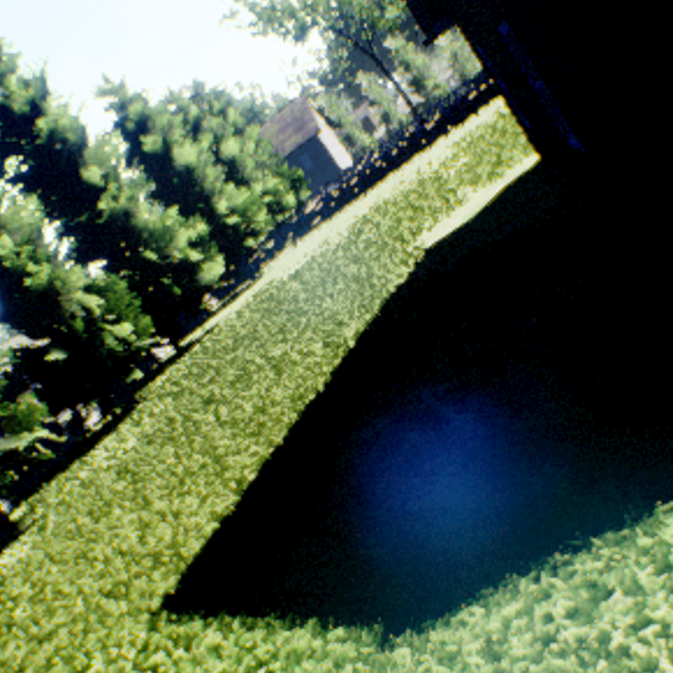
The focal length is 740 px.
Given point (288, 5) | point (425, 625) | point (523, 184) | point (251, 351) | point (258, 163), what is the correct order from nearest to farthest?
point (425, 625)
point (523, 184)
point (251, 351)
point (258, 163)
point (288, 5)

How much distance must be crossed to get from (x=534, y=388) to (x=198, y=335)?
2797 cm

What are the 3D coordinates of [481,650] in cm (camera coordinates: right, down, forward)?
(74, 160, 368)

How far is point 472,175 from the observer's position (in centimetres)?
1899

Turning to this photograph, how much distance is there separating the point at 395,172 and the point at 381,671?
131ft

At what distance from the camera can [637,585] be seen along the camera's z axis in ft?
11.2

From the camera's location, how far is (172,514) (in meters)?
9.51

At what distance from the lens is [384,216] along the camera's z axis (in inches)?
965

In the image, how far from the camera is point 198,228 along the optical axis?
30169 mm

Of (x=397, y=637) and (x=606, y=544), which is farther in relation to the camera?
(x=397, y=637)

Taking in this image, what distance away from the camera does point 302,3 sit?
70.8m

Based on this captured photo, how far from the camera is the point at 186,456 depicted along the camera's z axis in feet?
38.7

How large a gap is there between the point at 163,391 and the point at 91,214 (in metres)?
9.70

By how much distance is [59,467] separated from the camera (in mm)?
22031

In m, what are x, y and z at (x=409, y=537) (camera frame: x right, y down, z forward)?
(0.52, 1.41, 5.12)

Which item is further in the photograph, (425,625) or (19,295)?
(19,295)

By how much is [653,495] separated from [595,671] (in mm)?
1086

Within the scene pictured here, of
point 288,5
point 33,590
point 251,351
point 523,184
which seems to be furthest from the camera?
point 288,5

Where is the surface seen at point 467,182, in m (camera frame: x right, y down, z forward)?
(3.35, -3.86, 18.79)

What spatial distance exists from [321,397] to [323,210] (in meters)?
33.3

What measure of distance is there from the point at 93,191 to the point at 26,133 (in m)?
3.10

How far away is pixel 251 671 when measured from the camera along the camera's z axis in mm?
4908
